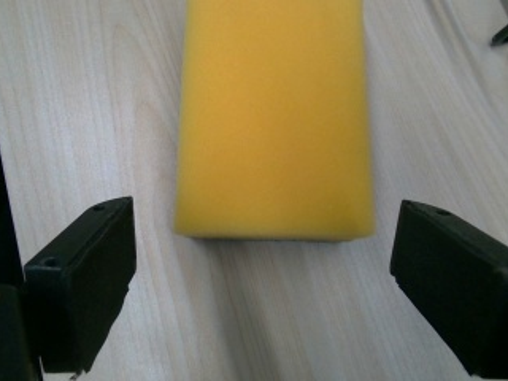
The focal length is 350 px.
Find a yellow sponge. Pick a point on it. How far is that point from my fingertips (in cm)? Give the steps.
Where the fingertips would meet: pixel (256, 216), depth ≈ 11.2 cm
Yellow sponge: pixel (275, 184), depth ≈ 12.0 cm
Forward = object depth - fingertip depth = 12.0 - 11.2 = 0.8 cm
Right of the fingertips ≈ 0.7 cm
Down from the fingertips ≈ -1.0 cm
Total distance = √(forward² + right² + down²) = √(0.8² + 0.7² + (-1.0)²) = 1.5 cm
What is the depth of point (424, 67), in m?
0.163
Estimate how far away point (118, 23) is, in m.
0.171
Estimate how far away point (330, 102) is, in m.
0.125
